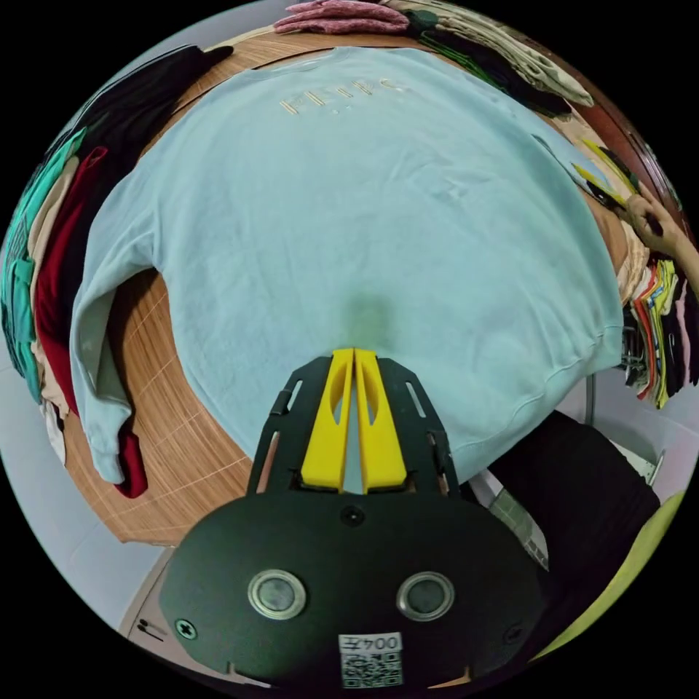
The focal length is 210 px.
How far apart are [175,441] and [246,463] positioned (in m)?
0.115

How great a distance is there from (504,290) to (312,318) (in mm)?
189

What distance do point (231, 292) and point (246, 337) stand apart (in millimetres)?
45

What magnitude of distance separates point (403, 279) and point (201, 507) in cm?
41.5

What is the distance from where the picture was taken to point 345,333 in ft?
0.572

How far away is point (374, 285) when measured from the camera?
0.169 meters

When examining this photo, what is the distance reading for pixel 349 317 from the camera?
17.4 cm

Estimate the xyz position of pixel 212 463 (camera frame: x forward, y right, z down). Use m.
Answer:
(0.208, -0.180, 0.139)

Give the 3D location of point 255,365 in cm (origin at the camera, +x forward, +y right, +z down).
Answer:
(17.7, -8.8, 0.8)

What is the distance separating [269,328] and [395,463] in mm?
153

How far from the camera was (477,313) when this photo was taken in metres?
0.171

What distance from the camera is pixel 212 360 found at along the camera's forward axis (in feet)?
0.567

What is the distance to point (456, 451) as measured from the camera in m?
0.187

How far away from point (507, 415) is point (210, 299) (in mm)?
329

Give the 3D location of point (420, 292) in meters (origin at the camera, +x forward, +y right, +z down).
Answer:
(0.170, 0.061, -0.056)

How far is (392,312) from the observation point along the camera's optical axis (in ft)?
0.570

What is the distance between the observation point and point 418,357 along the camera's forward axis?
0.176 metres

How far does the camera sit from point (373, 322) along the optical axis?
175 mm
